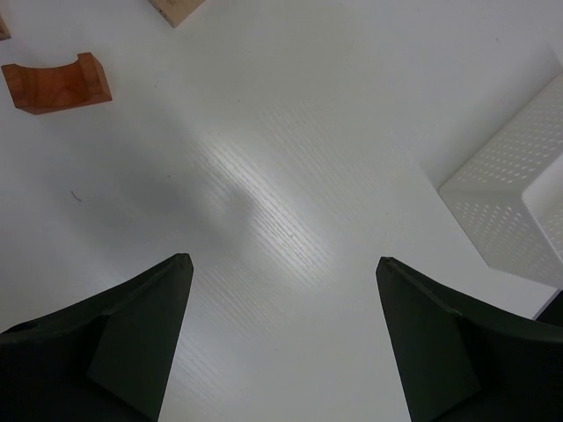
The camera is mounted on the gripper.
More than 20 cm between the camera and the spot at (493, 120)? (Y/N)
Y.
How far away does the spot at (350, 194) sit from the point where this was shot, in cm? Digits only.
34.1
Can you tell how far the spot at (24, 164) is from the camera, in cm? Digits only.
27.2
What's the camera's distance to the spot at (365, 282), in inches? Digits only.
14.0
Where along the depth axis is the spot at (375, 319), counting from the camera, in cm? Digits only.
36.3
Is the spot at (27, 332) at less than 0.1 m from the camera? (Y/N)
Y.
